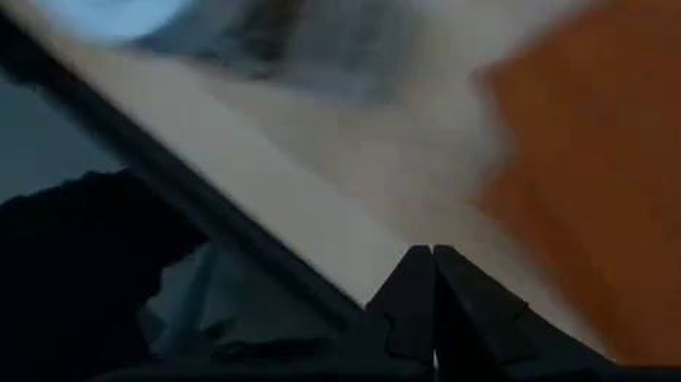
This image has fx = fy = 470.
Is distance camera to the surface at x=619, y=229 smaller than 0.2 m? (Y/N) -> Y.
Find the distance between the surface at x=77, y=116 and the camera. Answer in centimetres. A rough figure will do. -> About 23 cm.
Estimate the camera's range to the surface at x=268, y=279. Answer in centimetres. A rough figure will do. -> About 20 cm.
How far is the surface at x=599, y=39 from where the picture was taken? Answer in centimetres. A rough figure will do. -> About 14 cm.
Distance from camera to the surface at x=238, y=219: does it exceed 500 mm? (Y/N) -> N.
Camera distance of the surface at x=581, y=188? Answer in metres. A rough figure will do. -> About 0.15 m.
